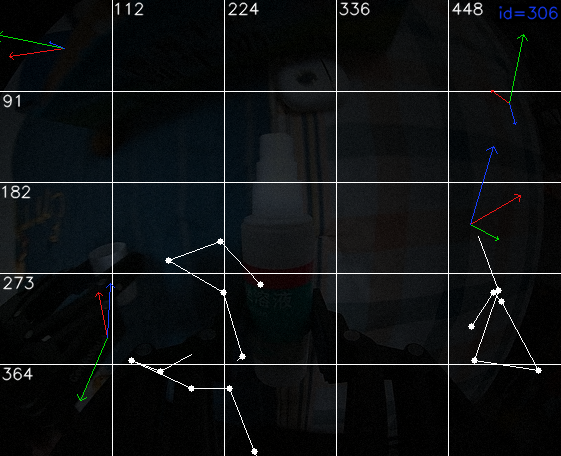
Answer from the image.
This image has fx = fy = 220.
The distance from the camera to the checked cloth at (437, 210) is 13cm.
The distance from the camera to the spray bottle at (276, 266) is 9cm.
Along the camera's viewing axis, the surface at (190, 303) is 17cm out.
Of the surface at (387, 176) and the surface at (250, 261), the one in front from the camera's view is the surface at (250, 261).
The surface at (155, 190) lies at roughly 16cm from the camera.
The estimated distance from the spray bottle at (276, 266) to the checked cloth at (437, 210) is 13cm.
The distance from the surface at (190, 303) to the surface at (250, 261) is 12cm.
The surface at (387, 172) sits 13cm from the camera.
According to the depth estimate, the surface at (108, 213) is 18cm from the camera.
